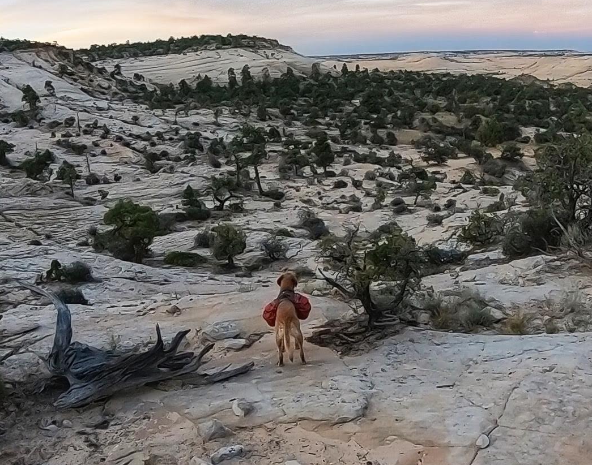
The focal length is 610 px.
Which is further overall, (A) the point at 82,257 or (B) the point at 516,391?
(A) the point at 82,257

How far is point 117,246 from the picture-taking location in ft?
53.2

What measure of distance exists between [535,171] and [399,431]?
9923 mm

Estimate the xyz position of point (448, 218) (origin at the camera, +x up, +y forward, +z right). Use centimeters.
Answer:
(44, 1831, 457)

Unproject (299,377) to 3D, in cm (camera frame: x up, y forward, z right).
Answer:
(-148, 626, 3)

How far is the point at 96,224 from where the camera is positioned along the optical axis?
2042 centimetres

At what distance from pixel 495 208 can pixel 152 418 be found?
1404cm

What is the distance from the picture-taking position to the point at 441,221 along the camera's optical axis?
58.9ft

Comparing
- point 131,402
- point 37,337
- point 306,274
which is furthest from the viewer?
point 306,274

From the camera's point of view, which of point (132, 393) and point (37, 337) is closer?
point (132, 393)

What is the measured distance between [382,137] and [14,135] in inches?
784

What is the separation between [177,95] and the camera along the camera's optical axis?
4595 centimetres

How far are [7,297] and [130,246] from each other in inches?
200

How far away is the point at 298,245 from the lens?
1667cm

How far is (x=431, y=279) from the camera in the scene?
11488 mm

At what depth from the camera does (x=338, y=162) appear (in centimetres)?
2942

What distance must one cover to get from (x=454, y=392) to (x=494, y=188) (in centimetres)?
1789

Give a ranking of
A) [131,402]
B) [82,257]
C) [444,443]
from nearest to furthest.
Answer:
[444,443]
[131,402]
[82,257]

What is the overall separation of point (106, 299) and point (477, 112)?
3171 centimetres

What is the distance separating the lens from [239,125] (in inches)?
1467

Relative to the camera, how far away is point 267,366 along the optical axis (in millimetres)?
6614

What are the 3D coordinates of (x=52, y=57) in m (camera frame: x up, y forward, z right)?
(14.29, 49.09, -19.81)
